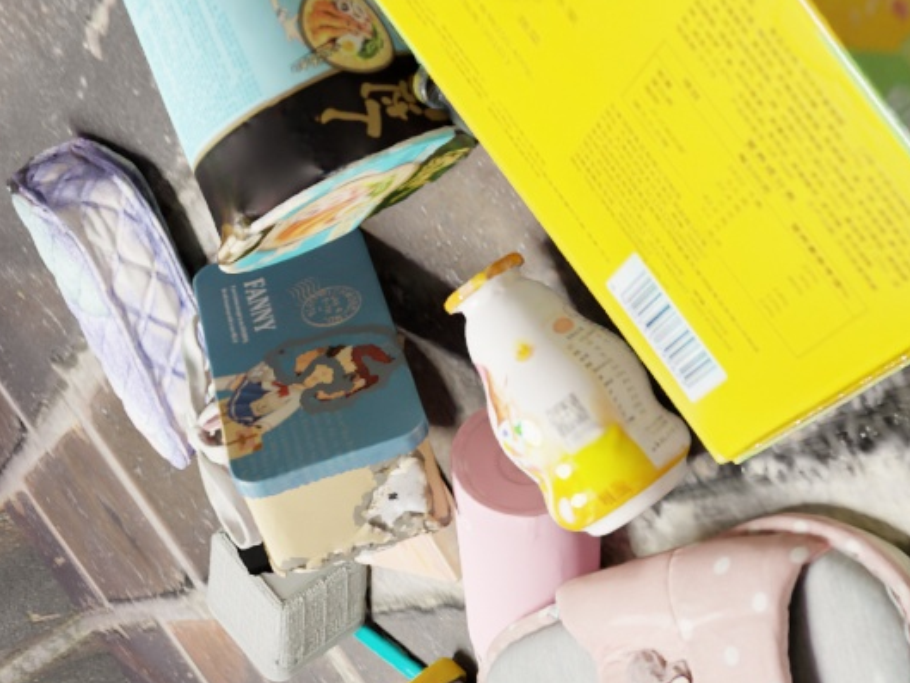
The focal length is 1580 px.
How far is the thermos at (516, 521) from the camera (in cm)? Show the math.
Edges: (466, 418), (592, 572)
Physical span across the line of sight ≈ 9.5 cm
Span in pixels = √((592 − 466)² + (572 − 418)²) = 199 px
Depth = focal length × physical span / span in pixels = 1580 × 9.5 / 199 = 75.4 cm
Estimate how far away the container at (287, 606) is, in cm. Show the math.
Edges: (206, 603), (369, 603)
Physical span across the line of sight ≈ 11.3 cm
Span in pixels = 369 − 206 = 163 px
Depth = focal length × physical span / span in pixels = 1580 × 11.3 / 163 = 109.5 cm
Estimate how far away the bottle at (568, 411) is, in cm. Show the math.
Edges: (475, 274), (650, 507)
Physical span across the line of sight ≈ 11.2 cm
Span in pixels = √((650 − 475)² + (507 − 274)²) = 291 px
Depth = focal length × physical span / span in pixels = 1580 × 11.2 / 291 = 60.8 cm
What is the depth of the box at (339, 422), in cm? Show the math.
Edges: (273, 263), (363, 551)
Physical span across the line of sight ≈ 13.7 cm
Span in pixels = √((363 − 273)² + (551 − 263)²) = 302 px
Depth = focal length × physical span / span in pixels = 1580 × 13.7 / 302 = 71.7 cm
